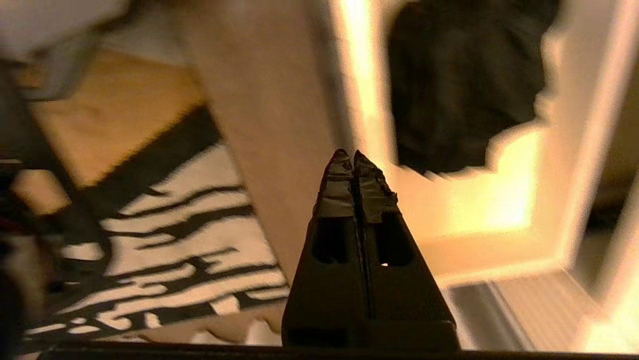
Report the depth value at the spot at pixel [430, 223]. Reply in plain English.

It's about 0.418 metres away.

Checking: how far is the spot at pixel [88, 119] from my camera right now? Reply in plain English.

About 0.628 metres from the camera.

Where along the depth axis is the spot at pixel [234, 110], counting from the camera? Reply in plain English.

Estimated at 0.650 metres.

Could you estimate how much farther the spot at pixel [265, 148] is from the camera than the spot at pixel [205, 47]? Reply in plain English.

0.114 metres farther.

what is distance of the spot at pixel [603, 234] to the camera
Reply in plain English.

It's 0.329 metres away.

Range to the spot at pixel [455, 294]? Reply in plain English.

About 0.781 metres from the camera.

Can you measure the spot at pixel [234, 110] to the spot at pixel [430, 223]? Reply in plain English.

Roughly 0.441 metres in a straight line.

